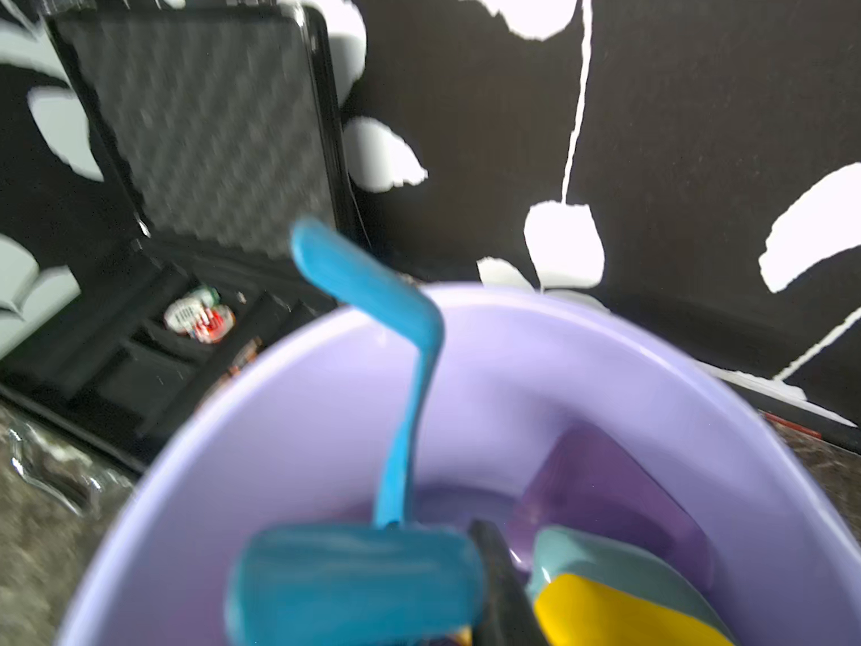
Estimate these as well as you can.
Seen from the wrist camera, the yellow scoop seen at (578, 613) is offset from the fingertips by 1.7 in to the right.
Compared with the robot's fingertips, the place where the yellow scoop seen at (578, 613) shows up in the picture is lower.
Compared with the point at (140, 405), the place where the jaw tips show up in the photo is lower.
